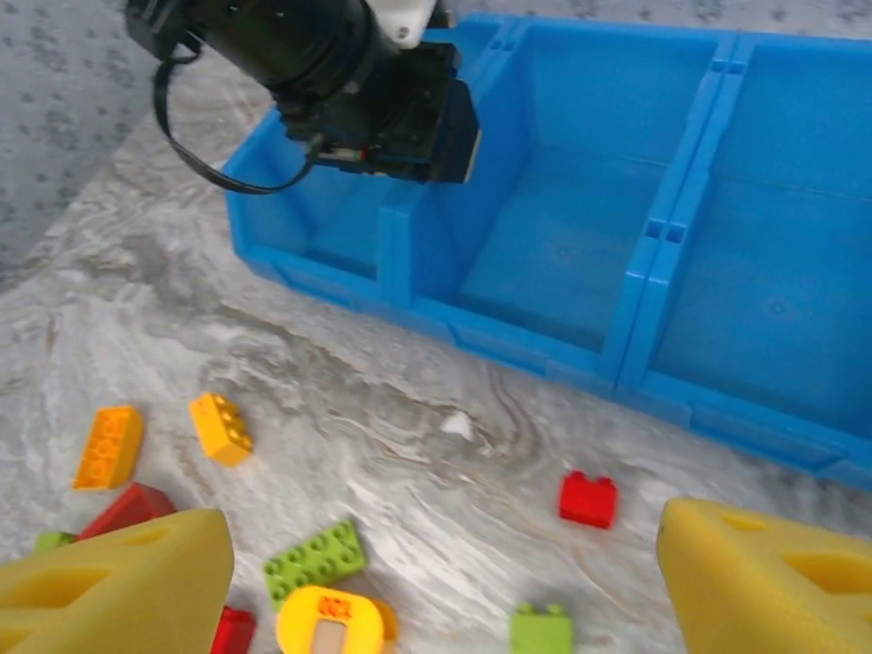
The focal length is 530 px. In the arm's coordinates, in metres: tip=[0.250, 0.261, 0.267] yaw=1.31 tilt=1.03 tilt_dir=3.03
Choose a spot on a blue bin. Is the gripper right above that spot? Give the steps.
Blue bin: at (649, 244)
Going straight down, the gripper lands at: (543, 619)
Gap right in the image ≈ 0.078 m
Gap up in the image ≈ 0.160 m
Image right, in the arm's axes = (cos(yaw), sin(yaw)) = (cos(1.31), sin(1.31)) = (0.258, 0.966)
Image up, in the arm's axes = (-sin(yaw), cos(yaw)) = (-0.966, 0.258)
Move = gap right × image right + gap up × image up = 0.078 × (0.258, 0.966) + 0.160 × (-0.966, 0.258) = (-0.134, 0.117) m
Goal = tip + move = (0.250, 0.261) + (-0.134, 0.117) = (0.116, 0.378) m
Distance to move = √((-0.134)² + 0.117²) = 0.178 m
Lined up (within 0.02 m)? 0.178 ≥ 0.02, so no
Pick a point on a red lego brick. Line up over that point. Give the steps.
Red lego brick: at (589, 503)
Going straight down, the gripper lands at: (543, 619)
Gap right in the image ≈ 0.031 m
Gap up in the image ≈ 0.057 m
Image right, in the arm's axes = (cos(yaw), sin(yaw)) = (cos(1.31), sin(1.31)) = (0.258, 0.966)
Image up, in the arm's axes = (-sin(yaw), cos(yaw)) = (-0.966, 0.258)
Move = gap right × image right + gap up × image up = 0.031 × (0.258, 0.966) + 0.057 × (-0.966, 0.258) = (-0.047, 0.045) m
Goal = tip + move = (0.250, 0.261) + (-0.047, 0.045) = (0.203, 0.306) m
Distance to move = √((-0.047)² + 0.045²) = 0.065 m
Already lined up (within 0.02 m)? 0.065 ≥ 0.02, so no
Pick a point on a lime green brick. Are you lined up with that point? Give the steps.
Lime green brick: at (331, 555)
Going straight down, the gripper lands at: (543, 619)
Gap right in the image ≈ -0.130 m
Gap up in the image ≈ 0.041 m
Image right, in the arm's axes = (cos(yaw), sin(yaw)) = (cos(1.31), sin(1.31)) = (0.258, 0.966)
Image up, in the arm's axes = (-sin(yaw), cos(yaw)) = (-0.966, 0.258)
Move = gap right × image right + gap up × image up = -0.130 × (0.258, 0.966) + 0.041 × (-0.966, 0.258) = (-0.073, -0.115) m
Goal = tip + move = (0.250, 0.261) + (-0.073, -0.115) = (0.177, 0.146) m
Distance to move = √((-0.073)² + (-0.115)²) = 0.136 m
Lined up (within 0.02 m)? 0.136 ≥ 0.02, so no
